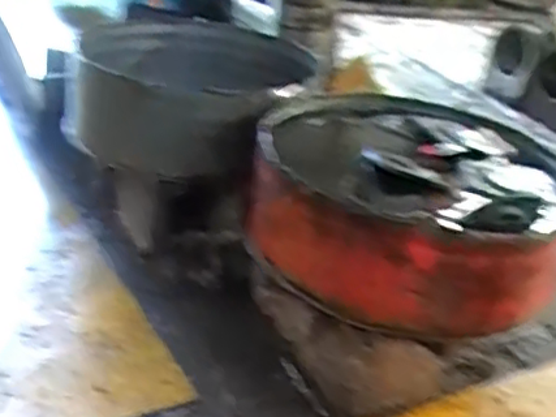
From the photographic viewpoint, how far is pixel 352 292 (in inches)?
46.23

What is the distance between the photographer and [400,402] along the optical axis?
1.226 meters

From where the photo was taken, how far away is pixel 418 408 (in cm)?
124.1

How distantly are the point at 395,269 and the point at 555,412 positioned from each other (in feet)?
1.355

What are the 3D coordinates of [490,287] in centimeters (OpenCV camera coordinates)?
(30.1, 11.2, 109.6)

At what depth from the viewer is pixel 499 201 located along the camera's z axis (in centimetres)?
117.3

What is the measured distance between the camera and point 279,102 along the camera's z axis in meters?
1.350

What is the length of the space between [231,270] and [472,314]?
47.3 cm

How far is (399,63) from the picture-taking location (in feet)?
8.592

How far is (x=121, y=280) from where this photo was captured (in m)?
1.340

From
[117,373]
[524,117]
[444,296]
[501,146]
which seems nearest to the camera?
[444,296]

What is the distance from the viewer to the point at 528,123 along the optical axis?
2.446 m

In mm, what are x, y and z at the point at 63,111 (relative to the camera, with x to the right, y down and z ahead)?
(-396, -179, 1390)

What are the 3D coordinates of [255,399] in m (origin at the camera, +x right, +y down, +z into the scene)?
(-0.035, 0.304, 1.215)

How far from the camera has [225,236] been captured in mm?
1486

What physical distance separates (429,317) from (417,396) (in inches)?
7.91

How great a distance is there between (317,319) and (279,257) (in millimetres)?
132

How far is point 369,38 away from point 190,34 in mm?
1277

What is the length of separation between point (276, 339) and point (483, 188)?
419 mm

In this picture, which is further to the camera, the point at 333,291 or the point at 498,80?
the point at 498,80

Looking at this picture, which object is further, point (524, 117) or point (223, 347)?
point (524, 117)

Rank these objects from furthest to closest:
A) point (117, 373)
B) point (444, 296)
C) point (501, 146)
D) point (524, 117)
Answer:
point (524, 117), point (501, 146), point (117, 373), point (444, 296)

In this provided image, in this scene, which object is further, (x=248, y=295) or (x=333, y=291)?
(x=248, y=295)
